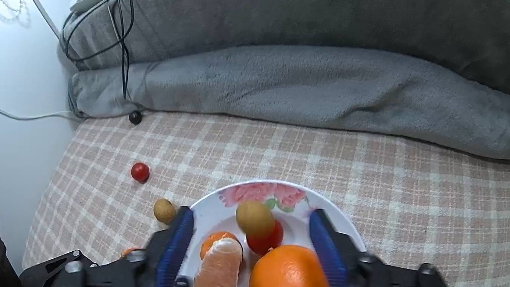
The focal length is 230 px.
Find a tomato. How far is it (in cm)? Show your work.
Pixel: (261, 246)
Endpoints: (249, 248), (283, 229)
Span in pixels = √((283 - 249)² + (248 - 229)²) = 39 px
True span ≈ 3.1 cm
Distance from the camera = focal length · true span / span in pixels = 230 · 3.1 / 39 = 18.3 cm
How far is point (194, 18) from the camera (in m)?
0.241
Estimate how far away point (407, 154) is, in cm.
20.3
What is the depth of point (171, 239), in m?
0.087
